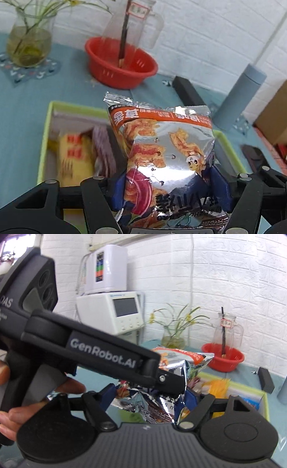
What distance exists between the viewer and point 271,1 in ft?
1.830

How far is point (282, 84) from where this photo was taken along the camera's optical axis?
31.38 inches

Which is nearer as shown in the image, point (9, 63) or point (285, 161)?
point (9, 63)

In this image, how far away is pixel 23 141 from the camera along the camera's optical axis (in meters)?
0.301

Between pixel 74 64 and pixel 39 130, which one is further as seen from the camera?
pixel 74 64

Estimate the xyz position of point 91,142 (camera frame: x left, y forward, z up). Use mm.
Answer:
(62, 254, -30)

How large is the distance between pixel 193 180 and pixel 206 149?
0.081 ft

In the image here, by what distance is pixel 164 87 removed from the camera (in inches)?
24.42

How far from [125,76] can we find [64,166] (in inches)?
11.55

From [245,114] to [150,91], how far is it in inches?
20.88

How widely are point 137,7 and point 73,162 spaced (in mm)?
364

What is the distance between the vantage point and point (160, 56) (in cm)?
64.8

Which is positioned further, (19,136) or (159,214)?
(19,136)

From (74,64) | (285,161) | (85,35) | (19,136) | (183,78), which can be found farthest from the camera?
(285,161)

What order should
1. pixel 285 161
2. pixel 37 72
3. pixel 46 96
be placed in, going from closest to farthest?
pixel 46 96 < pixel 37 72 < pixel 285 161

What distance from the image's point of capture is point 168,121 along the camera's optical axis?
0.146m

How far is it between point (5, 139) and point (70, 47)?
367 millimetres

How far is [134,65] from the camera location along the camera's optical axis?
59.7cm

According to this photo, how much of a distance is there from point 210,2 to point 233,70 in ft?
0.881

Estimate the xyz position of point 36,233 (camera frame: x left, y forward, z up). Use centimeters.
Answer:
(3.7, 6.0, -3.7)

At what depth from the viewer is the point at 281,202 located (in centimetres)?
7.7

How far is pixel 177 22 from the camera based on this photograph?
585 mm

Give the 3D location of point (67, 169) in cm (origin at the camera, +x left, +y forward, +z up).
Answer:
(8.3, 22.4, -5.5)
